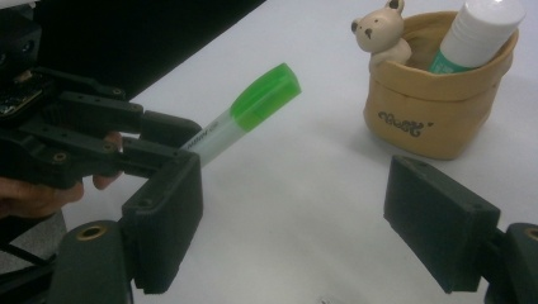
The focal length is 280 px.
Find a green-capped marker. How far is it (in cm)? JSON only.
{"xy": [273, 90], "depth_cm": 14.9}
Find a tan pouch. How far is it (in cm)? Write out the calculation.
Position in the image: (426, 109)
Endpoints: (394, 62), (491, 105)
Size in pixels = sqrt((491 - 394)^2 + (105 - 62)^2) = 106 px
Actual size: about 6.7 cm
Depth = focal length * actual size / size in pixels = 280 * 6.7 / 106 = 17.7 cm
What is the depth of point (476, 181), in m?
0.183
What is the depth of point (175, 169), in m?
0.086
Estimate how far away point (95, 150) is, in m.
0.146
